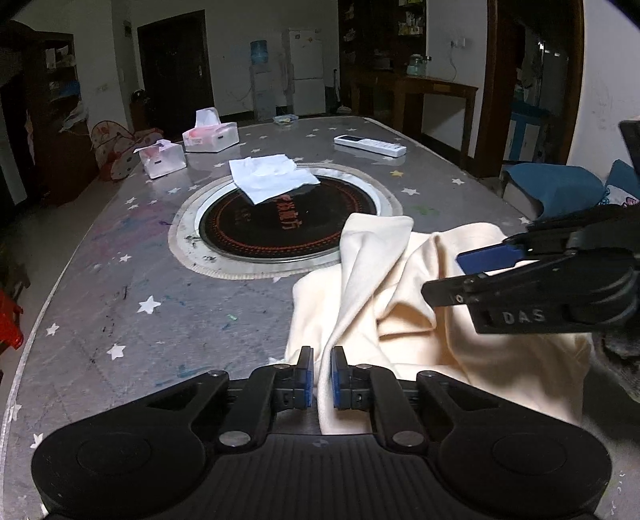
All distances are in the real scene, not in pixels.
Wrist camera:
est. distance pixel (245, 57) to pixel (101, 324) ... 4.75 m.
farther object (pixel (327, 98) | pixel (121, 274)) ... Pixel (327, 98).
distance camera to pixel (245, 57) ... 3.42 m.
